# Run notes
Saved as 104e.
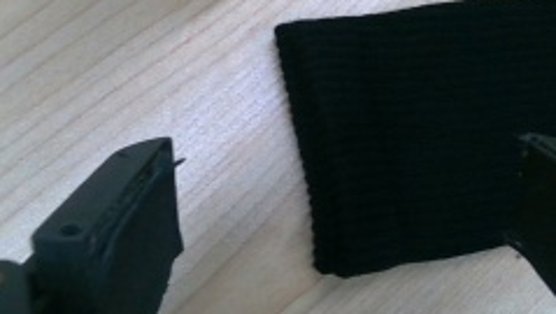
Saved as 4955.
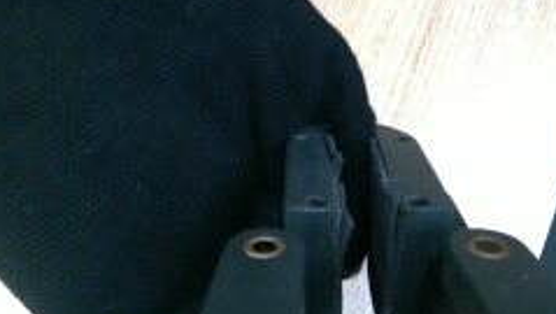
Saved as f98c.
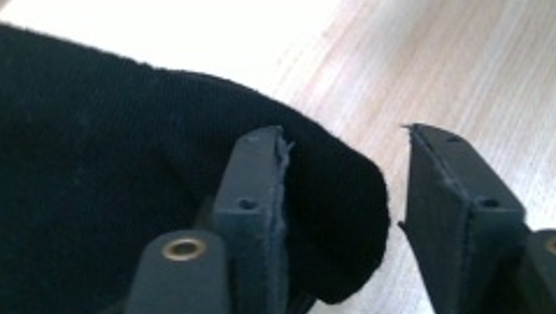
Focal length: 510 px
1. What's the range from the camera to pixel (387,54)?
16.4 cm
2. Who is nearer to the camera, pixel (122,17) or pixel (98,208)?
pixel (98,208)
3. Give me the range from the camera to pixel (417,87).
16.3 cm
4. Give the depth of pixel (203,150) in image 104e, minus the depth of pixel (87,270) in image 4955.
6.9 cm
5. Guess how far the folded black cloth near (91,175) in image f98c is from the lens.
8.8 cm
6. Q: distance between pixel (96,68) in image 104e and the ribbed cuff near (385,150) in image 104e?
8.8 cm
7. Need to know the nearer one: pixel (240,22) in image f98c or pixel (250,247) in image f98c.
pixel (250,247) in image f98c
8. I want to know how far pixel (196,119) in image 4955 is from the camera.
8.4 cm
